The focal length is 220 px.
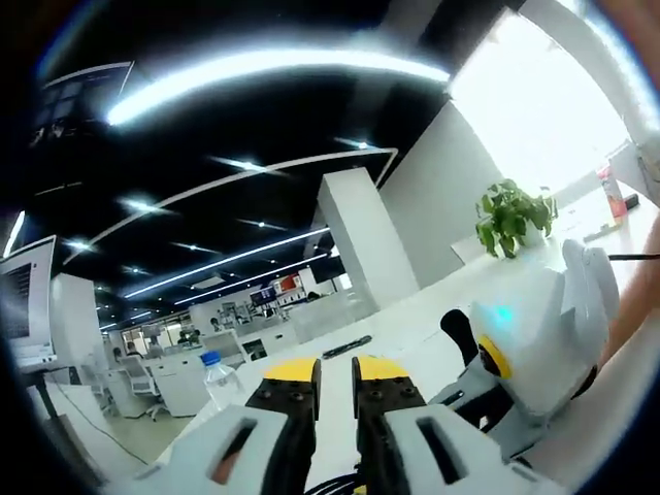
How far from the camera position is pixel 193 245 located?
12.248 ft

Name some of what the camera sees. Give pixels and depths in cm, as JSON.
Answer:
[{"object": "potted plant", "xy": [510, 215], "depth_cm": 65.1}, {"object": "bottle", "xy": [215, 376], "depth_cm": 25.1}]

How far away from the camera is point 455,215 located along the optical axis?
8.902 feet

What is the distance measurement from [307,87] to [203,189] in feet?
5.649

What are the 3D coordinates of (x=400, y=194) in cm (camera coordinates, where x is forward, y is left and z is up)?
(379.6, -115.9, 105.0)

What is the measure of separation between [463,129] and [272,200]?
10.402 ft

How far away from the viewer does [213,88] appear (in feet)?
4.369

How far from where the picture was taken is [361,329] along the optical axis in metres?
0.785

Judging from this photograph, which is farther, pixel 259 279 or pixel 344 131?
pixel 259 279

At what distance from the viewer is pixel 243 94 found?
156.4 cm

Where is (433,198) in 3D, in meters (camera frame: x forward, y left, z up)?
(3.034, -1.468, 0.810)

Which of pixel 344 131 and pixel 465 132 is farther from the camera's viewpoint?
pixel 344 131

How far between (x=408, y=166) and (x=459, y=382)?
12.232 feet

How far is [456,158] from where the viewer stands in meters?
2.375

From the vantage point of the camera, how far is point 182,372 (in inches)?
64.59

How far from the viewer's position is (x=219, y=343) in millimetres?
1884

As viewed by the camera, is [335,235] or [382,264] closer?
[382,264]

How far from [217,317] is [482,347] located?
565.7cm
